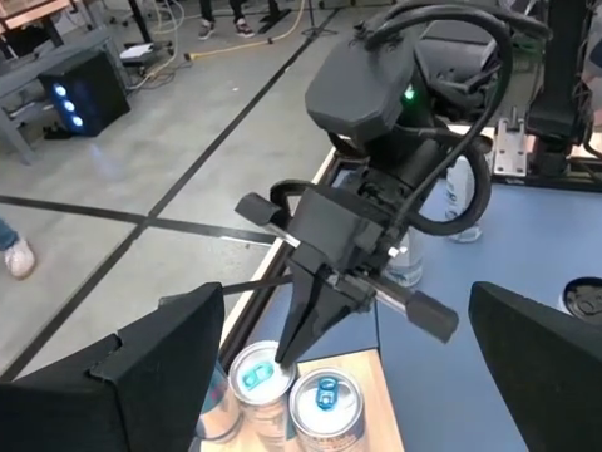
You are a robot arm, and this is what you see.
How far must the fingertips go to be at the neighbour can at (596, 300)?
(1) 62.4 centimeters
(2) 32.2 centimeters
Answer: 2
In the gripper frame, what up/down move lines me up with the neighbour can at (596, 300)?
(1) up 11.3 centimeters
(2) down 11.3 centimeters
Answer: 2
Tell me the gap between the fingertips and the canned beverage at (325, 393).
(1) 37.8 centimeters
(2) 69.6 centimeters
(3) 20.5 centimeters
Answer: 3
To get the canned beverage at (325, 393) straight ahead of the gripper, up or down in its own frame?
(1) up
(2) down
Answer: 2
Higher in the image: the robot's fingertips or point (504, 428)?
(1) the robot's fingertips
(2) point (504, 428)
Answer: 1
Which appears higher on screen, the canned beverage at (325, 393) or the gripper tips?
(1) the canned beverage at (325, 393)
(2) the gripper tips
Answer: 2
